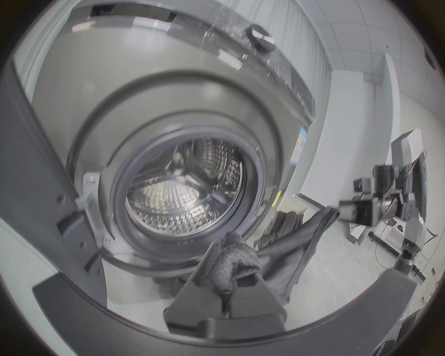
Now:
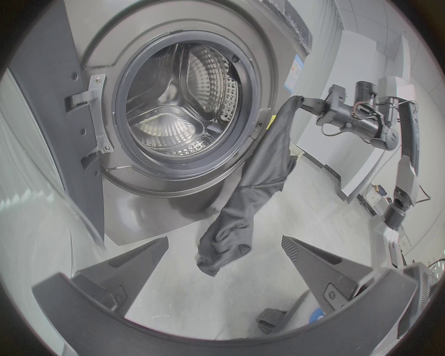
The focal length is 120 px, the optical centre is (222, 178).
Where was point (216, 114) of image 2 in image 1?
[220, 180]
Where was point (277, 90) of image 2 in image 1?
[283, 170]
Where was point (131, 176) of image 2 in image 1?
[132, 260]
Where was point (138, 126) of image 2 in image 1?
[141, 190]
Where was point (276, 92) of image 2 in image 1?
[282, 171]
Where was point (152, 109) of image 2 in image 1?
[157, 177]
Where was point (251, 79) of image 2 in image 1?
[256, 167]
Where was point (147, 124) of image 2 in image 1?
[150, 189]
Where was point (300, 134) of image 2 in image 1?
[303, 181]
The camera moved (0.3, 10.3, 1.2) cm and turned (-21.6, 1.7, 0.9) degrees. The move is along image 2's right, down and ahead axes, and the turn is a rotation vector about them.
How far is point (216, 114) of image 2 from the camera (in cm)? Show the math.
In image 1: (220, 180)
Lens distortion: too large to triangulate
Depth ≈ 57.2 cm
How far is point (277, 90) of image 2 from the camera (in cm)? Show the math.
In image 1: (283, 170)
Lens distortion: too large to triangulate
Depth ≈ 28.0 cm
